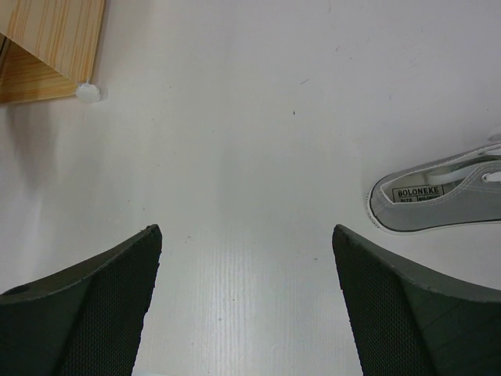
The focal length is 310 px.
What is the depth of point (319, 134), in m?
0.39
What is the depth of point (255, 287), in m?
0.36
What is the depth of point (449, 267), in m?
0.32
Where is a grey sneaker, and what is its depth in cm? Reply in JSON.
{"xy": [451, 191], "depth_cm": 27.6}
